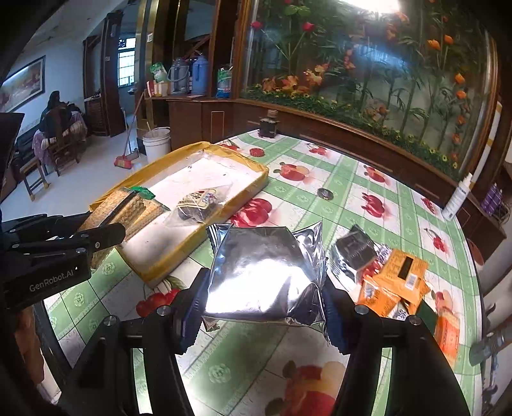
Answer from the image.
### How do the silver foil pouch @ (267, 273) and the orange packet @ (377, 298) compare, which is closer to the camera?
the silver foil pouch

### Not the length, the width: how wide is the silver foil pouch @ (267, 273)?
6.5 cm

